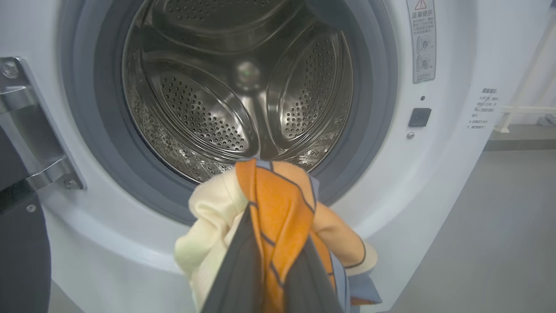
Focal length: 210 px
- Which is closer to the camera if you compare the point at (347, 242) and the point at (101, 212)?
- The point at (347, 242)
- Which is closer to the camera if you compare the point at (356, 225) and the point at (424, 299)?
- The point at (356, 225)
- Which is closer to the camera if you compare the point at (437, 107) and the point at (501, 178)?
- The point at (437, 107)
- Distance from camera to the point at (68, 90): does it exceed 0.09 m? Return a boolean.
- True
- how far between the point at (347, 242) and the point at (68, 90)
Roughly is fine.
- About 0.26 m
